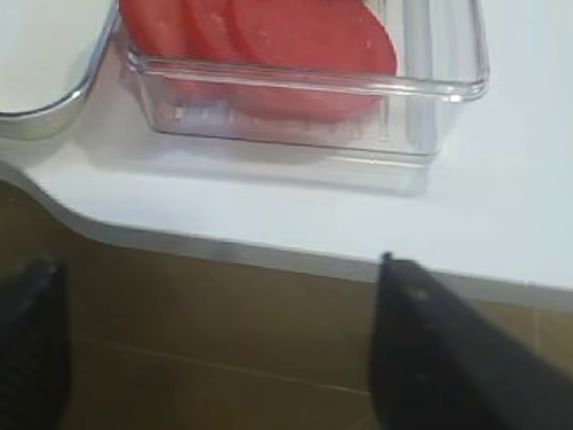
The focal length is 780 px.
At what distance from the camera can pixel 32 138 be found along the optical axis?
309 millimetres

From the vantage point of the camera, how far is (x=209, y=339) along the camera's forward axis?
1.128 metres

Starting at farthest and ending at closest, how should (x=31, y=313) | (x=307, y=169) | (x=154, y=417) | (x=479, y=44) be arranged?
(x=154, y=417) → (x=307, y=169) → (x=479, y=44) → (x=31, y=313)

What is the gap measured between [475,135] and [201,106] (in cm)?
11.8

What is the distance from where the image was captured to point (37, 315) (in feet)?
0.329

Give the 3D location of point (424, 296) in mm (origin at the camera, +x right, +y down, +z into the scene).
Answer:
(18, 11, 106)

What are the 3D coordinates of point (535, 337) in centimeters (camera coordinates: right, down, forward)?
(35.1, 17.2, 116.9)

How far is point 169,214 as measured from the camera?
30.5cm

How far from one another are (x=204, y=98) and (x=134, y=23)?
0.041 meters

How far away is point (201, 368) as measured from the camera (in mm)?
1105

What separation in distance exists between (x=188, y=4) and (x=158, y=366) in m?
0.870

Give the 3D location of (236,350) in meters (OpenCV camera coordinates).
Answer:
(-0.071, 0.191, 1.122)

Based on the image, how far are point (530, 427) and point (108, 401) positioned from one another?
1.060 meters

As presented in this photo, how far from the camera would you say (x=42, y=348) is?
0.341 feet

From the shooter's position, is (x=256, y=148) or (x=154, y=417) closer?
(x=256, y=148)

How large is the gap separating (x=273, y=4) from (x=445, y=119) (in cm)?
8.5

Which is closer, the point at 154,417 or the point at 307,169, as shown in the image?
the point at 307,169

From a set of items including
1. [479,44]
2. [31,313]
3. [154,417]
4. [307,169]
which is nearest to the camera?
[31,313]

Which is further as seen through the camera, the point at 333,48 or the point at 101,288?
the point at 101,288

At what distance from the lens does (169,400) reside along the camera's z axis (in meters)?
1.080

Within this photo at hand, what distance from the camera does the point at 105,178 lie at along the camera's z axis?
0.311m

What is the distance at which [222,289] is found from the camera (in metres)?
1.168

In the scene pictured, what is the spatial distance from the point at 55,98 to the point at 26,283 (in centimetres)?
23.7
